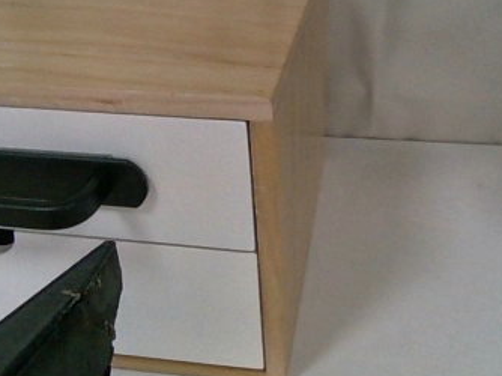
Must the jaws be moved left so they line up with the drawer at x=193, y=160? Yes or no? yes
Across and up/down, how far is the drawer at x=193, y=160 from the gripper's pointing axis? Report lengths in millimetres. 62 left, 90 down
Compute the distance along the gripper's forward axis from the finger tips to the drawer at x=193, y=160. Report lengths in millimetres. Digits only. 163
